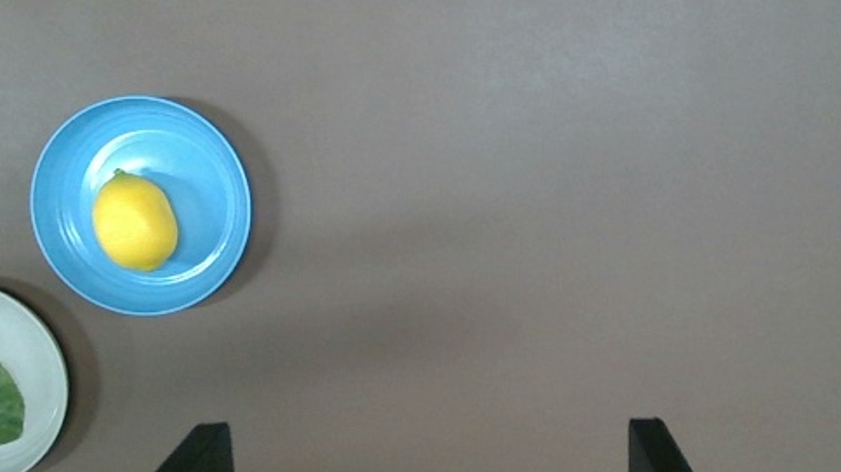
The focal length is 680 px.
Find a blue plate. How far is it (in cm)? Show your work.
Pixel: (150, 137)
Edges: (32, 205), (251, 205)
Span in pixels = 251 - 32 = 219 px
Real span ≈ 19.7 cm
Distance = focal length · real span / span in pixels = 680 · 19.7 / 219 = 61.2 cm
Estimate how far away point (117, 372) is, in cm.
63.6
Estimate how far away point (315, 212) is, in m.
0.622
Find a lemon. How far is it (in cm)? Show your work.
Pixel: (134, 217)
Edges: (95, 203), (176, 243)
Span in pixels = √((176 - 95)² + (243 - 203)²) = 90 px
Real span ≈ 7.2 cm
Distance = focal length · real span / span in pixels = 680 · 7.2 / 90 = 54.4 cm
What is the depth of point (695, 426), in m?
0.639
